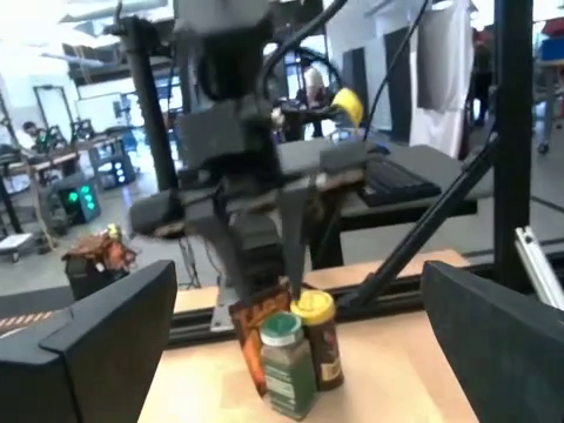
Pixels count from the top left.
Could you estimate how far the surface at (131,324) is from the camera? 76 millimeters
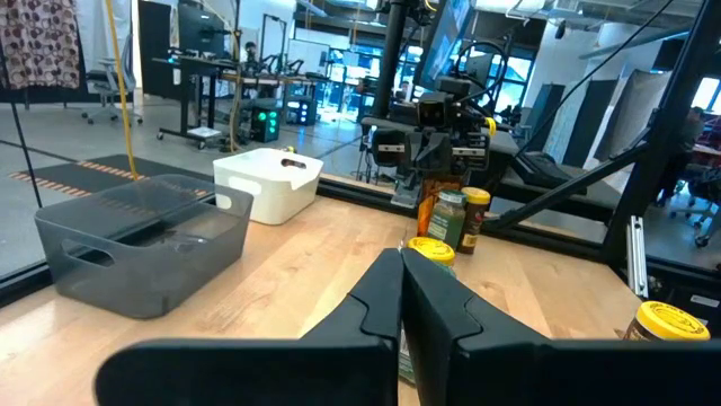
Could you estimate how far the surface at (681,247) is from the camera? 3391 millimeters
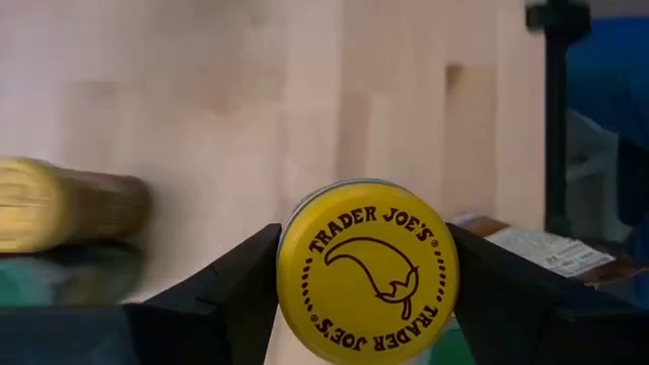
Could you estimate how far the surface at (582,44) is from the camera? 300 millimeters
